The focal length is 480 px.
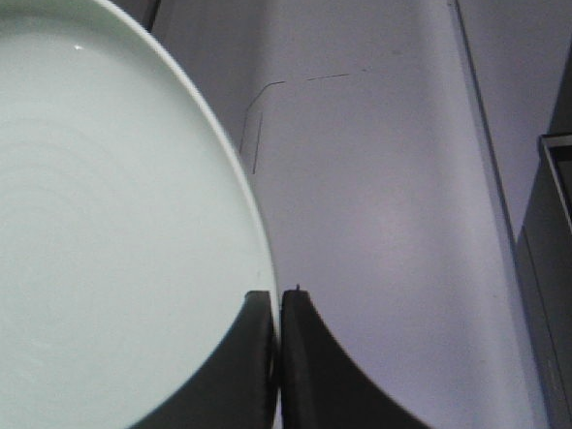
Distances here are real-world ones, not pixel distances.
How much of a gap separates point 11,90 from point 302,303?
13.2cm

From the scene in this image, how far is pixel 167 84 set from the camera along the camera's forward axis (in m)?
0.151

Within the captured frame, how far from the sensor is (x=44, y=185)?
0.166m

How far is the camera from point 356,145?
1.654 meters

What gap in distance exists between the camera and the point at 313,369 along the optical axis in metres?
0.082

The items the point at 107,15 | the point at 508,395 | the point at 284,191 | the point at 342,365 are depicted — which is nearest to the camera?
the point at 342,365

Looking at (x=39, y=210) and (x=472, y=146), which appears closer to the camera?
(x=39, y=210)

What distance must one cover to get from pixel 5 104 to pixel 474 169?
1.400 metres

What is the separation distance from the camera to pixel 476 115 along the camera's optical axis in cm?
112.9

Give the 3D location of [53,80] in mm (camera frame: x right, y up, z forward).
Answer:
(-79, 46, 163)

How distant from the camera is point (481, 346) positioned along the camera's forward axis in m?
0.983

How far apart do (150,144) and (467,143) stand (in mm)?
1463

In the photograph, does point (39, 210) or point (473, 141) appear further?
point (473, 141)

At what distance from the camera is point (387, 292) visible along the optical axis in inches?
42.28

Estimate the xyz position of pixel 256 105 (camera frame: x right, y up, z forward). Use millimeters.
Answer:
(-90, 333, 1454)

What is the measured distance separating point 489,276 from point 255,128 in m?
0.767

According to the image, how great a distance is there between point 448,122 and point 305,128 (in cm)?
48.5

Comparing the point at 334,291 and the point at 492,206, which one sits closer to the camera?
the point at 492,206

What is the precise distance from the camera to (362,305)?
1.202 meters

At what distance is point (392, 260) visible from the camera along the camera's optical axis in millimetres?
1113

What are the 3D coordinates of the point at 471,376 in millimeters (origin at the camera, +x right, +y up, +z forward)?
(370, -323, 981)

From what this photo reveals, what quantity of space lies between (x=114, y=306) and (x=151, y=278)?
17 millimetres

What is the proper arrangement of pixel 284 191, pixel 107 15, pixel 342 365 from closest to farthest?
pixel 342 365 → pixel 107 15 → pixel 284 191
